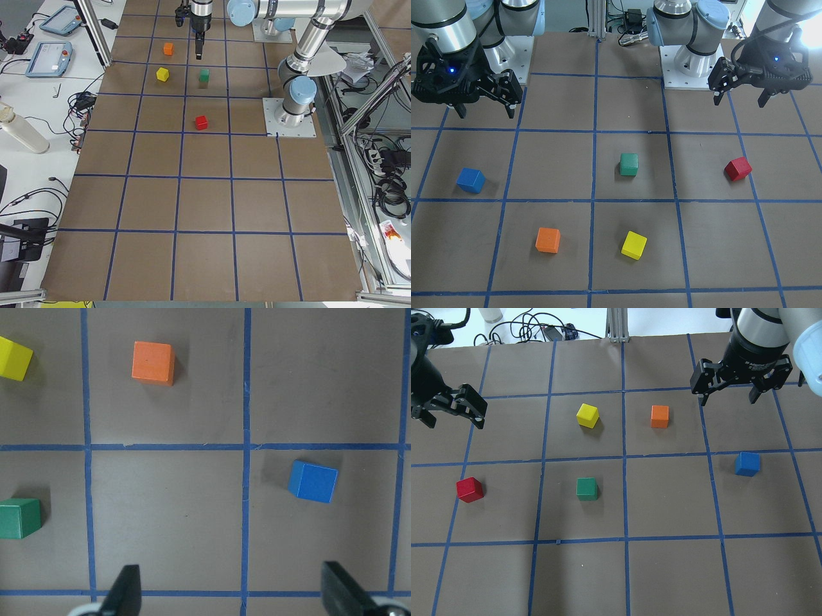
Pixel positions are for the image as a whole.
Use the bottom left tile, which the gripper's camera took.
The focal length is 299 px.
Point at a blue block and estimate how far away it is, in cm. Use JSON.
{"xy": [313, 482], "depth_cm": 41.5}
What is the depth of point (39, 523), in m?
0.469
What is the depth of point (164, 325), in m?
0.442
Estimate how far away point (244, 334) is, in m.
0.441
